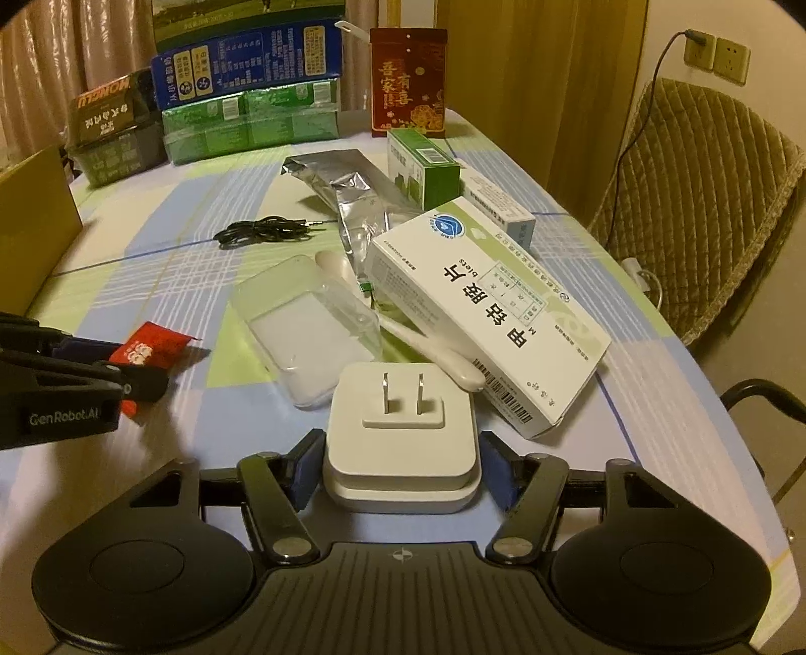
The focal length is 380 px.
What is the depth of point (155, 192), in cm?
38.9
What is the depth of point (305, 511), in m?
0.146
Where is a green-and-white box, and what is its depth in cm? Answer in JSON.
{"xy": [449, 267], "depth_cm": 17.9}
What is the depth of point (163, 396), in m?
0.185
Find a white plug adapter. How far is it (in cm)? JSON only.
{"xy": [401, 451], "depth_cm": 12.5}
